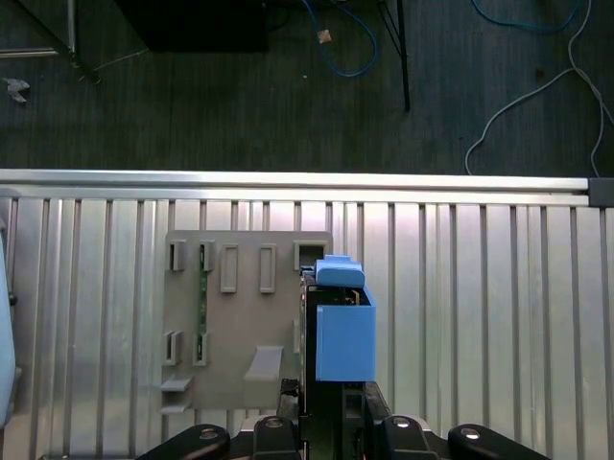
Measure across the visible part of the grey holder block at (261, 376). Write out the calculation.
Physical size ≈ 3.0 cm
Endpoints: (245, 375), (279, 378)
Size in pixels = √((279 - 245)² + (378 - 375)²) = 34 px
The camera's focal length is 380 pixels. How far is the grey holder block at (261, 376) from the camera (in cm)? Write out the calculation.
Depth = focal length · physical size / size in pixels = 380 · 3.0 / 34 = 33.5 cm
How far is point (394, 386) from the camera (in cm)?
46.8
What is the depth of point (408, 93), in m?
1.32
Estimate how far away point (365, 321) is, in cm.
12.7
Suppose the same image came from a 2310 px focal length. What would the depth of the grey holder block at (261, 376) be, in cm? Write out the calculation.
Depth = focal length · physical size / size in pixels = 2310 · 3.0 / 34 = 203.8 cm
